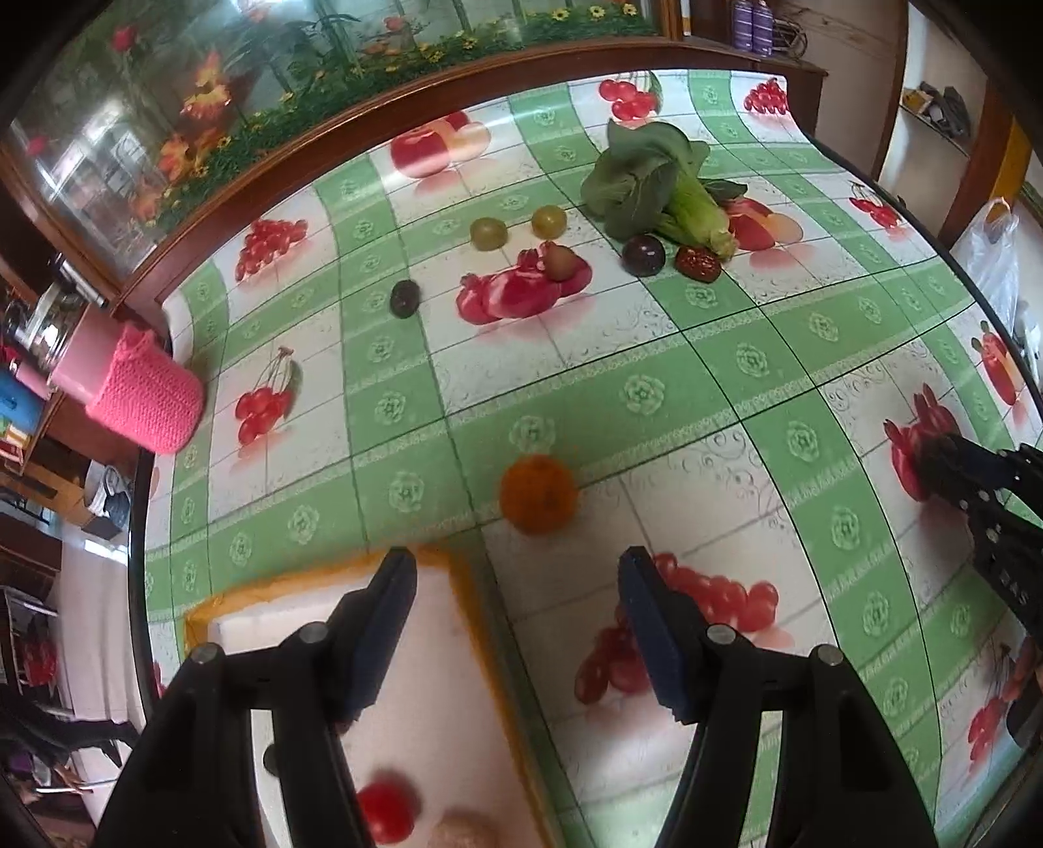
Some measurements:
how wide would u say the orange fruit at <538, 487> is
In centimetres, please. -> Around 3 cm across.
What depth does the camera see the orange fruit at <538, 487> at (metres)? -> Its depth is about 0.16 m.
